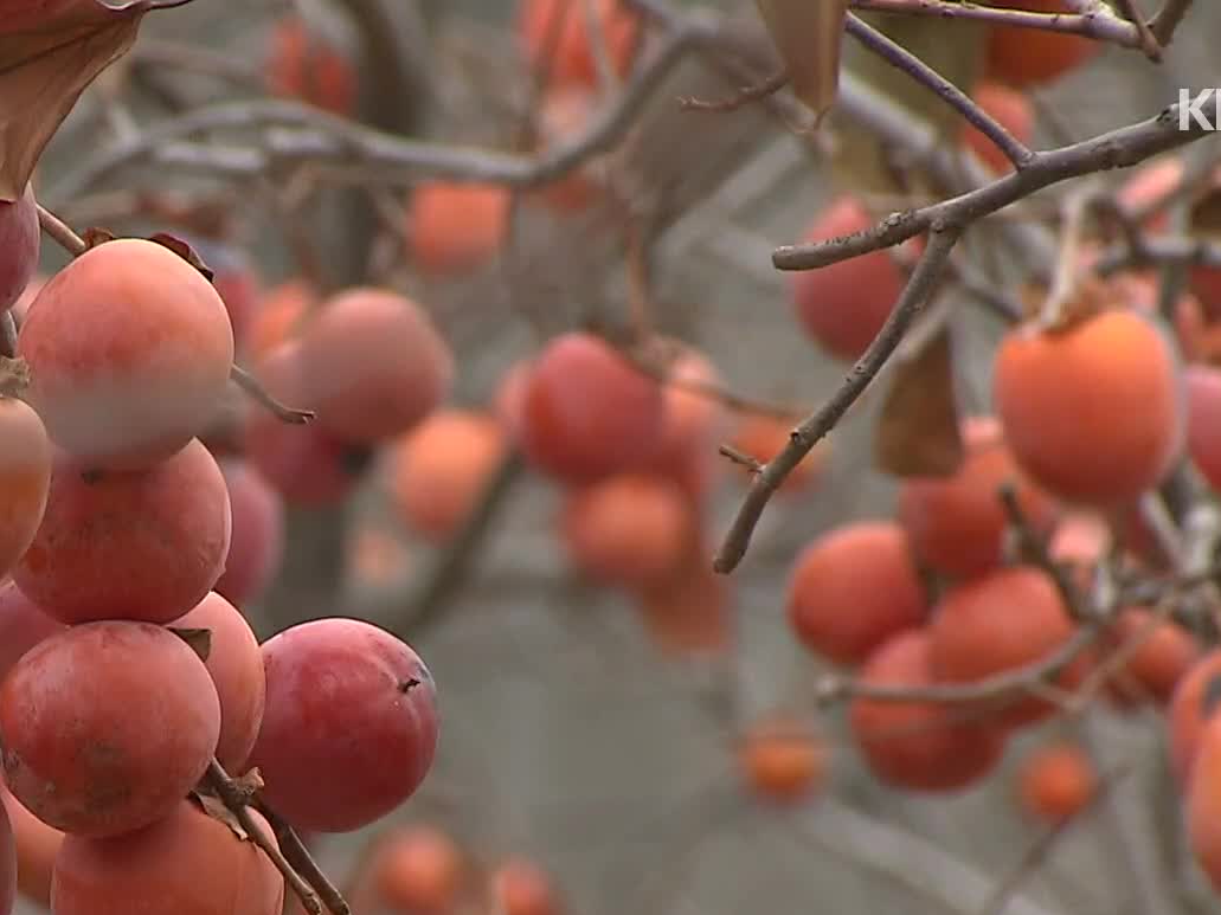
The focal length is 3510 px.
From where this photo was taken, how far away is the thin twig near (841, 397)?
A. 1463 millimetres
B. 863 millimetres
B
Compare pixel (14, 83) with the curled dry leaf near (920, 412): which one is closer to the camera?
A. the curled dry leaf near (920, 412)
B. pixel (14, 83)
B
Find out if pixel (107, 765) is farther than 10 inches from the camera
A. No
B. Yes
B
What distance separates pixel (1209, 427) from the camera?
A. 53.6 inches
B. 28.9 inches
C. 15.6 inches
A
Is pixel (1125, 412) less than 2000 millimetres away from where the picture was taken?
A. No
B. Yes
B
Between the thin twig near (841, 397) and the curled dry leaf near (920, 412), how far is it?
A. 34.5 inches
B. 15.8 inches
B
